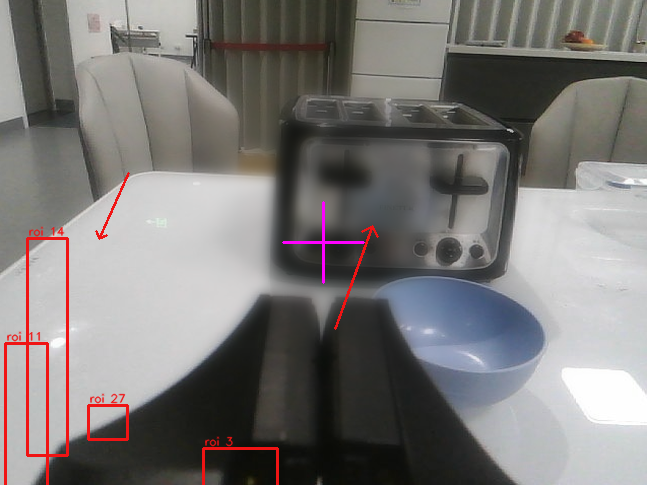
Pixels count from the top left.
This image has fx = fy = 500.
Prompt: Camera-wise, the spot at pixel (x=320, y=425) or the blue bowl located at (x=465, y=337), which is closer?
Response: the spot at pixel (x=320, y=425)

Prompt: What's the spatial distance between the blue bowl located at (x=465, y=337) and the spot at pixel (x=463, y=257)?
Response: 116 millimetres

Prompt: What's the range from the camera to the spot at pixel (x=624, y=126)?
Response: 1611 millimetres

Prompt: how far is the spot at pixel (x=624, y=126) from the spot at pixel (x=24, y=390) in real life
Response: 1785 millimetres

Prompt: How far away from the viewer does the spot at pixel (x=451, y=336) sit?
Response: 448 millimetres

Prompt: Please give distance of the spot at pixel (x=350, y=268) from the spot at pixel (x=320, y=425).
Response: 461 millimetres

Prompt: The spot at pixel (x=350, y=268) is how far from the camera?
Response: 536 millimetres

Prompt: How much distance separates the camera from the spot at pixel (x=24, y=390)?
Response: 377 millimetres

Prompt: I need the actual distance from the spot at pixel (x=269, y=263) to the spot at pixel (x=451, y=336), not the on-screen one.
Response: 236 millimetres

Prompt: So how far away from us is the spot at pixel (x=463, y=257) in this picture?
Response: 536 millimetres

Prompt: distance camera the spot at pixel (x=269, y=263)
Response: 592 millimetres

